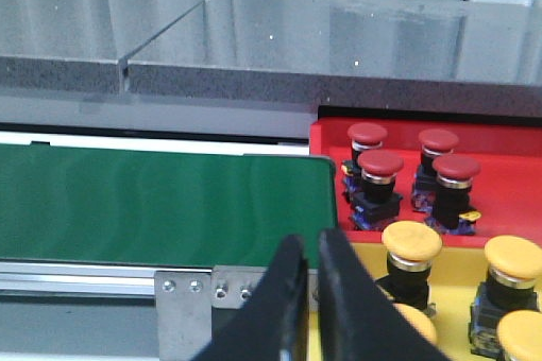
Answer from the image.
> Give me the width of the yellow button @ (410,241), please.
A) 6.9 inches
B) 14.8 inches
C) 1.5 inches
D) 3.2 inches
C
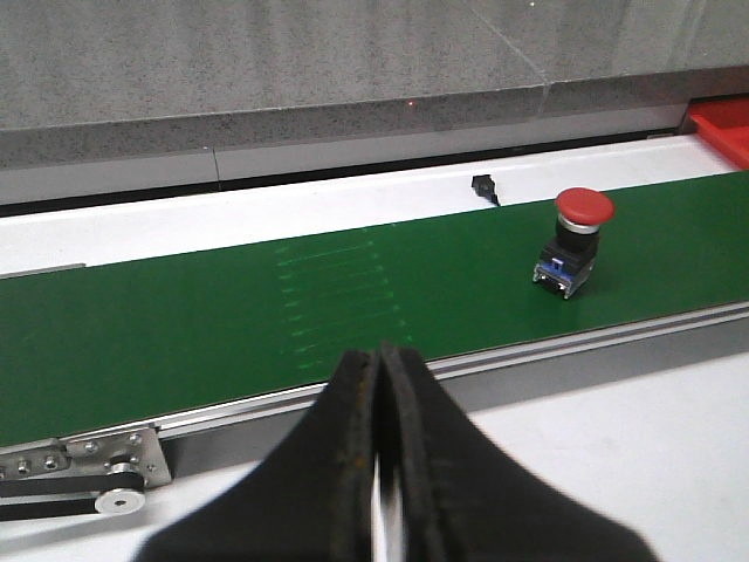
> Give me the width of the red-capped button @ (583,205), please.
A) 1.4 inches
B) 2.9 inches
A
